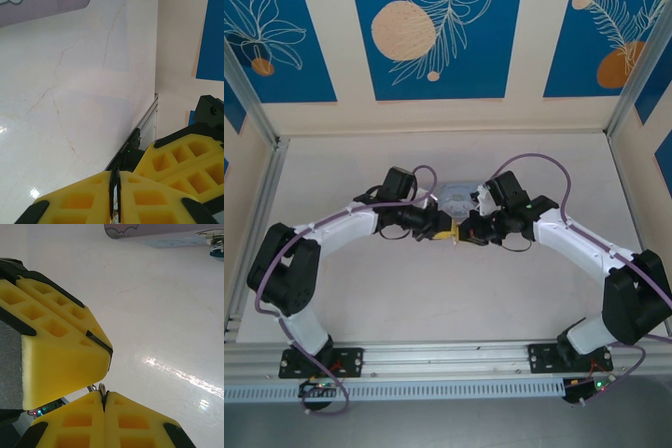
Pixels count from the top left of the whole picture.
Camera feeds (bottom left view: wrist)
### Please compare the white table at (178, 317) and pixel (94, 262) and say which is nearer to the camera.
That's the white table at (178, 317).

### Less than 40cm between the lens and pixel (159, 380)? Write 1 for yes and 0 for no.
1

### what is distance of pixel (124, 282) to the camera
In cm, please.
That's 24cm.

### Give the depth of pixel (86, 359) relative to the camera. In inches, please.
Looks like 3in.

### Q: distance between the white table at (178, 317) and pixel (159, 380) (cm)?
It's about 8cm.

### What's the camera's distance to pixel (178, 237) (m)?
It's 0.13m away.

